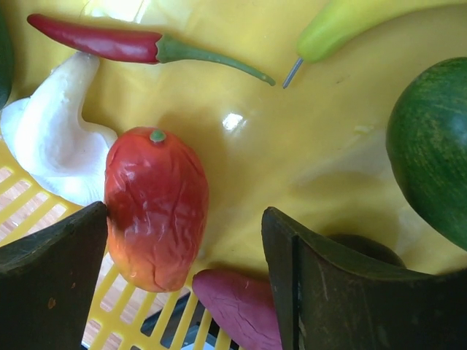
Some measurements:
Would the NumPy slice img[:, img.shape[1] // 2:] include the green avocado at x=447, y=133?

Yes

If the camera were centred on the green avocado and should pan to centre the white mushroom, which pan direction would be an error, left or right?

Right

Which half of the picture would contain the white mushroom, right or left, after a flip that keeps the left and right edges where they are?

Left

